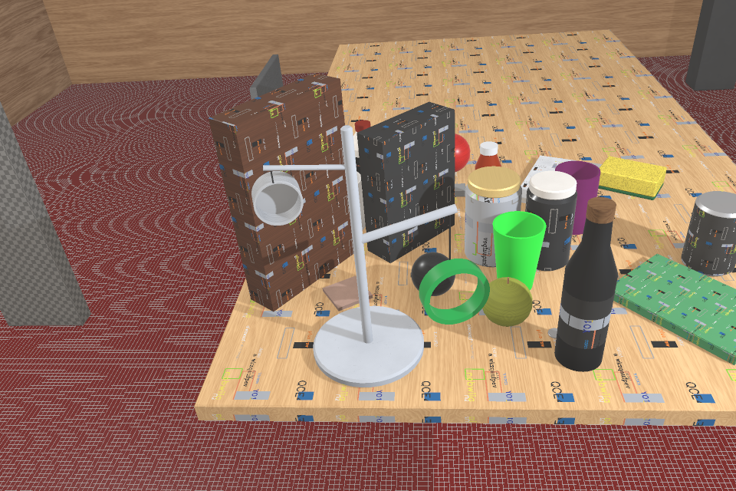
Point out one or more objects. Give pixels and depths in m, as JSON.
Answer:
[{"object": "jar", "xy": [556, 213], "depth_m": 0.895}]

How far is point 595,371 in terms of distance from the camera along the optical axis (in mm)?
779

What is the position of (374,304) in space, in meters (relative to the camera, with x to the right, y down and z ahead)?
(0.010, 0.090, 0.924)

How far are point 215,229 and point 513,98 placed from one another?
163.6cm

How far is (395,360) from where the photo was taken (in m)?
0.803

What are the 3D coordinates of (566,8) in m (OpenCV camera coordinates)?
(1.345, -1.605, 4.138)

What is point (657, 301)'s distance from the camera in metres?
0.860

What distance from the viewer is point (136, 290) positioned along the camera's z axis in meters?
2.429

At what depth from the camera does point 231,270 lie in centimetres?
249.3

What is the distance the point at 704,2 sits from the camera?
353.0cm

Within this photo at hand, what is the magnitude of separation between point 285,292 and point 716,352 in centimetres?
59.7

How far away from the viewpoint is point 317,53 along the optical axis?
14.629 ft

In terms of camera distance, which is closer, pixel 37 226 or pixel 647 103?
pixel 647 103

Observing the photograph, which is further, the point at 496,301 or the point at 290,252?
the point at 290,252

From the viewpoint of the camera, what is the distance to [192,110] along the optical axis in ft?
13.395

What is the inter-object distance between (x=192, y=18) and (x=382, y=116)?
3406mm

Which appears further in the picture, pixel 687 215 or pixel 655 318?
pixel 687 215

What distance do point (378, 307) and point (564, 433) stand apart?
1.064 m
